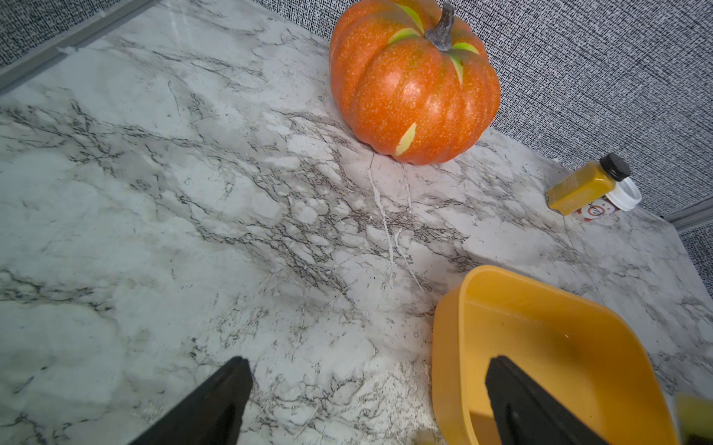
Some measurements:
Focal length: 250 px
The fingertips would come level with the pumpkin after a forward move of 227 mm.
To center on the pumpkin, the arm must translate right.
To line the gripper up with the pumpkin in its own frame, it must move 100 mm up.
